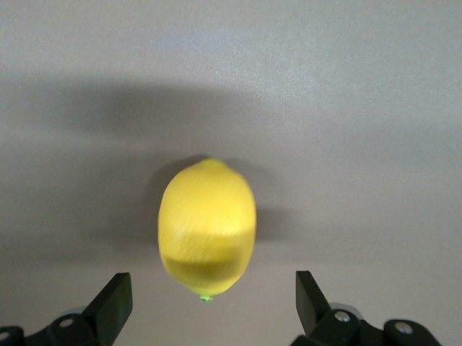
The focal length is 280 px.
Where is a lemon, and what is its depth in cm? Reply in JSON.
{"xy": [207, 214], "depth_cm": 15.6}
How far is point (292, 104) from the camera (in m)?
0.184
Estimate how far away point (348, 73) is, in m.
0.180
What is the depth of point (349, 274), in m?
0.226
